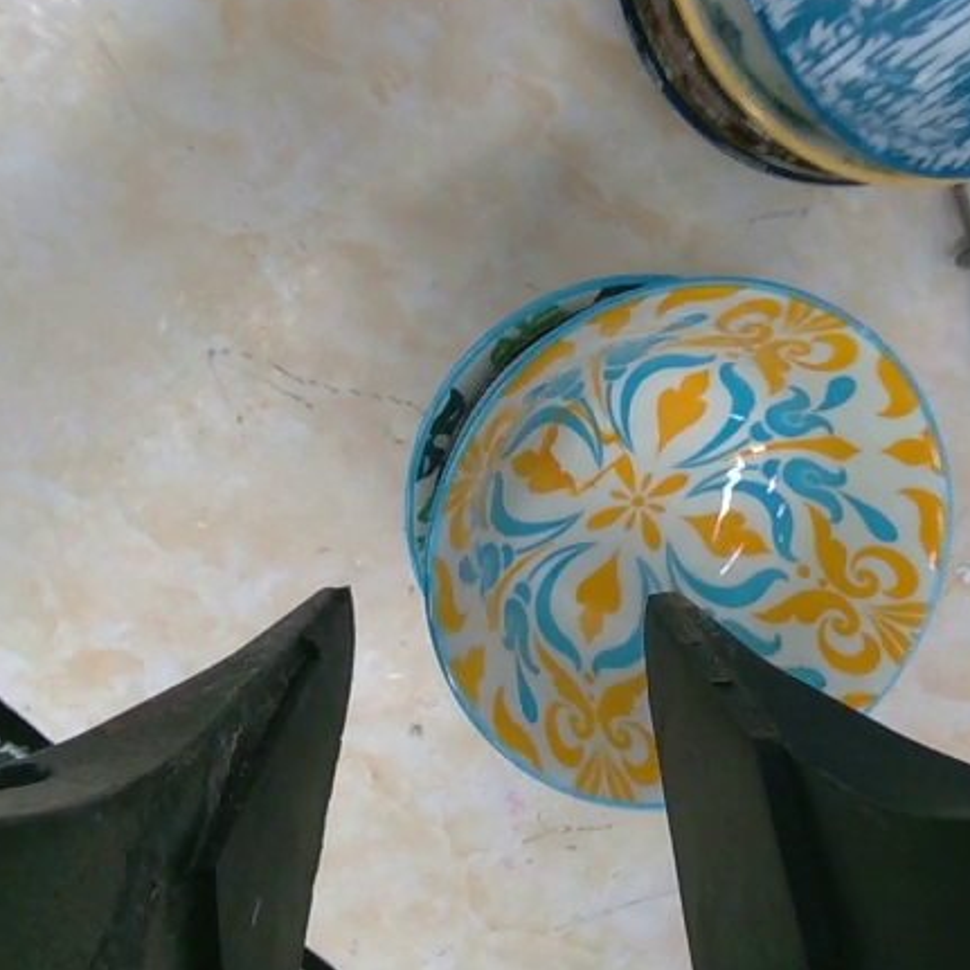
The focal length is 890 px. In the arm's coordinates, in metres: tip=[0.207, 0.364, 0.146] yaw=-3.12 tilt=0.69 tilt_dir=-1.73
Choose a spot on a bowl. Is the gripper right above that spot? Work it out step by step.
Bowl: at (714, 442)
Spot straight below the gripper: (473, 534)
Error right in the picture ≈ 0.066 m
Error up in the picture ≈ 0.015 m
Picture right, in the arm's axes = (cos(yaw), sin(yaw)) = (cos(-3.12), sin(-3.12)) = (-1.000, -0.022)
Picture up, in the arm's axes = (-sin(yaw), cos(yaw)) = (0.022, -1.000)
Move = error right * picture right + error up * picture up = 0.066 * (-1.000, -0.022) + 0.015 * (0.022, -1.000) = (-0.066, -0.016) m
Target = tip + move = (0.207, 0.364) + (-0.066, -0.016) = (0.141, 0.348) m
Length of the move = sqrt((-0.066)^2 + (-0.016)^2) = 0.068 m
Lined up (within 0.02 m)? 0.068 >= 0.02, so no
